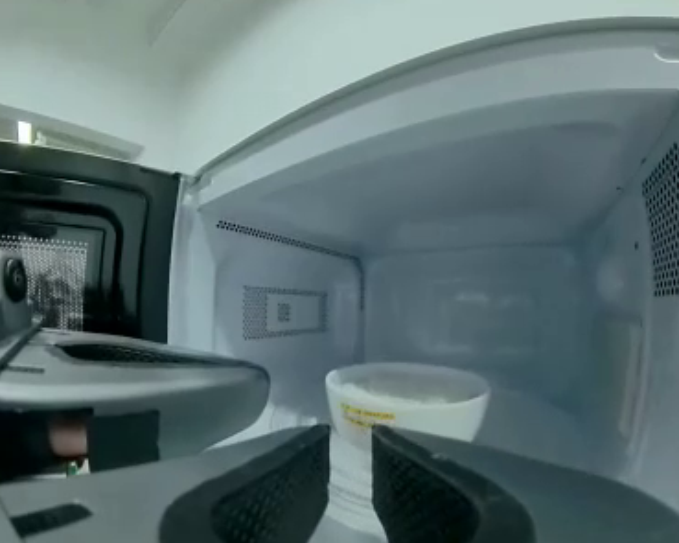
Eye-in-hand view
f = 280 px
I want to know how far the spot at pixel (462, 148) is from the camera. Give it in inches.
around 4.5 inches

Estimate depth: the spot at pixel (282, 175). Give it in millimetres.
around 151 millimetres

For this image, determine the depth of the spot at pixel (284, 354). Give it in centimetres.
around 30.5 centimetres

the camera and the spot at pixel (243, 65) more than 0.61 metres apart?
yes

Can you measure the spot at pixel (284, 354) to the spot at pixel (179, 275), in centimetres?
around 15.2 centimetres

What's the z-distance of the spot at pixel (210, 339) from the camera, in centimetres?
around 21.0 centimetres

